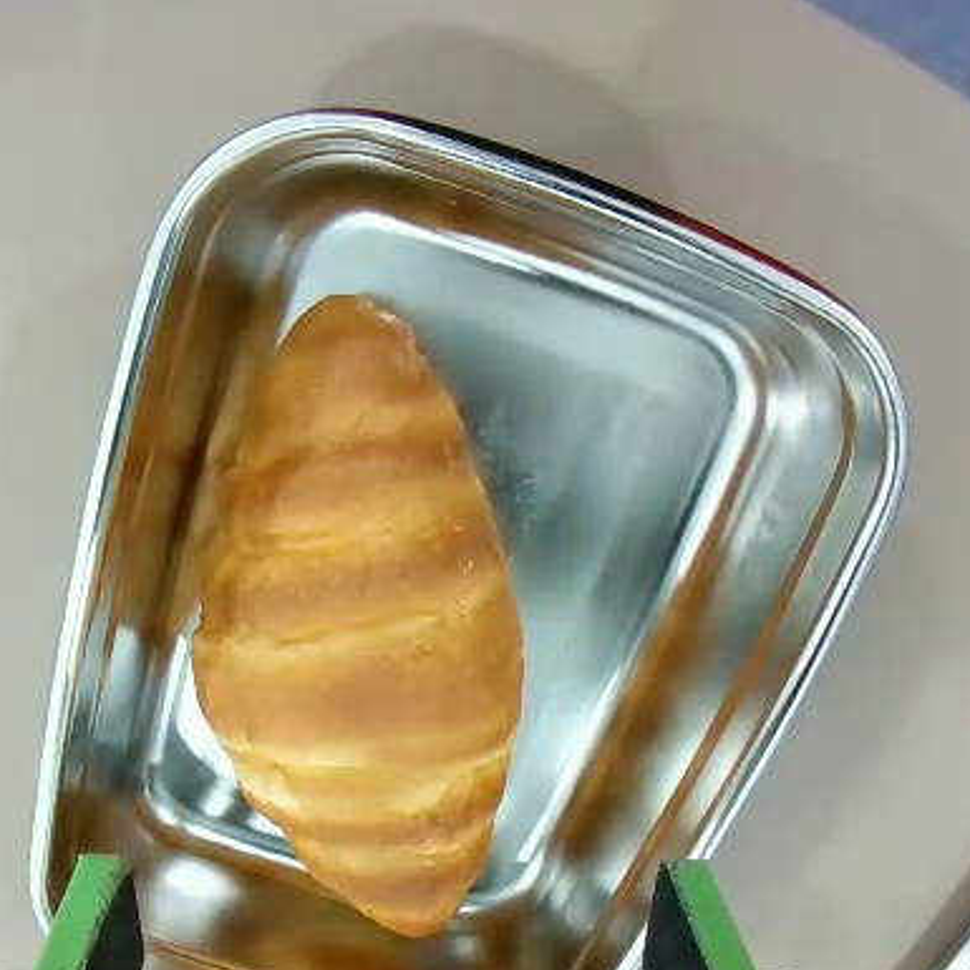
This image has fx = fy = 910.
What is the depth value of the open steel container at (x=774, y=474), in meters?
About 0.173 meters from the camera.
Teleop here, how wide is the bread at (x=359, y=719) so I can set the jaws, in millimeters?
Close to 62 millimeters.
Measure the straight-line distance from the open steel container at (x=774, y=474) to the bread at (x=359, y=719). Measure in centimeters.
It comes to 9.6 centimeters.
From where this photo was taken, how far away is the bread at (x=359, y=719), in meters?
0.168 meters, roughly.
